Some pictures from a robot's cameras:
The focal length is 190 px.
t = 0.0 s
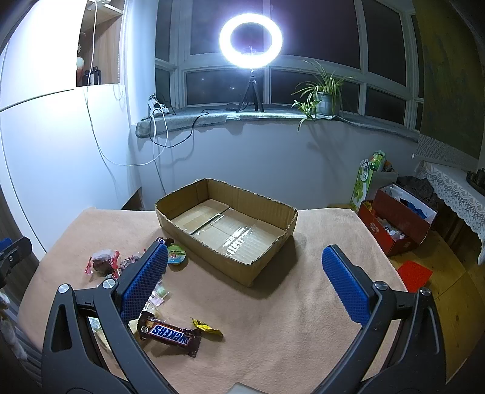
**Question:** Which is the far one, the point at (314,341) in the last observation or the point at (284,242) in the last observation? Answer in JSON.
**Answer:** {"estimate": "point at (284,242) in the last observation"}

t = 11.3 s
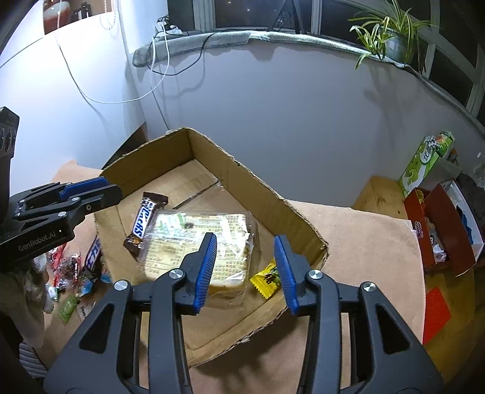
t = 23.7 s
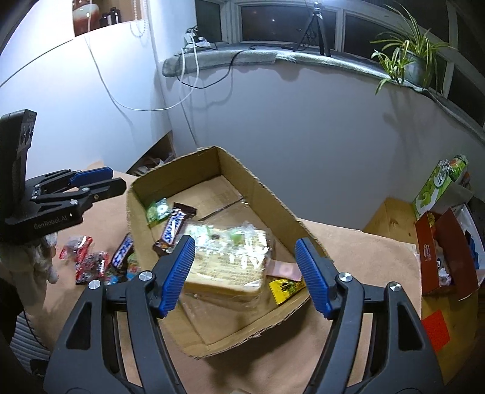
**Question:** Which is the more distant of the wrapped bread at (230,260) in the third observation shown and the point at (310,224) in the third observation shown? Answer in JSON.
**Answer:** {"estimate": "point at (310,224) in the third observation shown"}

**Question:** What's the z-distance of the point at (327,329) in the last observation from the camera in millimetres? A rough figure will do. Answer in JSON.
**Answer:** {"estimate_mm": 159}

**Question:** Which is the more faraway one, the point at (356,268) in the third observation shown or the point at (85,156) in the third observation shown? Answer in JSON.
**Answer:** {"estimate": "point at (85,156) in the third observation shown"}

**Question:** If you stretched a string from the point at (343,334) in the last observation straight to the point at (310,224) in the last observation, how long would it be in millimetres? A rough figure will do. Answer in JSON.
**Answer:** {"estimate_mm": 237}

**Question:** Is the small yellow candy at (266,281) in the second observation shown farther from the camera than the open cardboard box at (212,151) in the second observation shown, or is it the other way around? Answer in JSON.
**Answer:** {"estimate": "open cardboard box"}

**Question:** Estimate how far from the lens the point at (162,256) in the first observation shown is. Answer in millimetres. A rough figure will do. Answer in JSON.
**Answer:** {"estimate_mm": 95}

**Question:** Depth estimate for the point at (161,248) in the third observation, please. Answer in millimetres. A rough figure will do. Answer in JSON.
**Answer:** {"estimate_mm": 226}

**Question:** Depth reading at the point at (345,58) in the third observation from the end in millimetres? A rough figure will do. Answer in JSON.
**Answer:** {"estimate_mm": 1133}

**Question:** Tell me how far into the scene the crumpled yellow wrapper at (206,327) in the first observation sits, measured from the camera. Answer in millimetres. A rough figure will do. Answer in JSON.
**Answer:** {"estimate_mm": 200}

